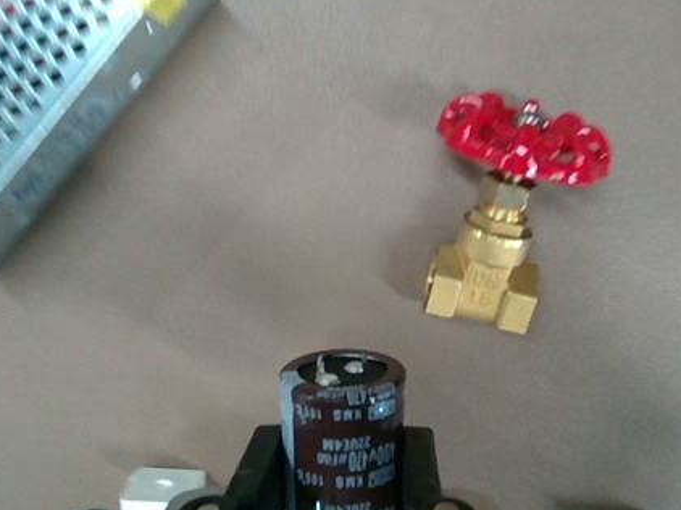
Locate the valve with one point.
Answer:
[484, 283]

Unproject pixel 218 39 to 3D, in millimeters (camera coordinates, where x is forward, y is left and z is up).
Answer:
(215, 41, 73)

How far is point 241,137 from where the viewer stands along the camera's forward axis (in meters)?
0.220

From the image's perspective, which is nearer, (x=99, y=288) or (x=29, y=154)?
(x=29, y=154)

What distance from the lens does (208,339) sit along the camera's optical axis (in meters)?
0.234

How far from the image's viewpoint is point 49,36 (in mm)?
188

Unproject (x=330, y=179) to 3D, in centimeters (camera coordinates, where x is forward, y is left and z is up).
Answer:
(21.9, 0.3, 2.6)

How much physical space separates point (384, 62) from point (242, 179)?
0.064m

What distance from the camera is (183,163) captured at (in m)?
0.223

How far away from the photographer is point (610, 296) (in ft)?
0.711

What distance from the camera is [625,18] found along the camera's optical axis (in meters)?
0.200

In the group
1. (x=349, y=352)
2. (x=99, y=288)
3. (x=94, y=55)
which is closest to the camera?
(x=349, y=352)

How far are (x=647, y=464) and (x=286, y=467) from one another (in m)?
0.152

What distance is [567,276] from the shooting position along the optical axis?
0.712 feet

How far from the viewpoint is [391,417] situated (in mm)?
141

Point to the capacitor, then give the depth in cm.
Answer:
(344, 459), 13.8 cm

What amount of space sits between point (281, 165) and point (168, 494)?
12.4 cm

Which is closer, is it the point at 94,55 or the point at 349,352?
the point at 349,352

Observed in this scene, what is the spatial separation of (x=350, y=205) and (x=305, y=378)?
0.281 feet
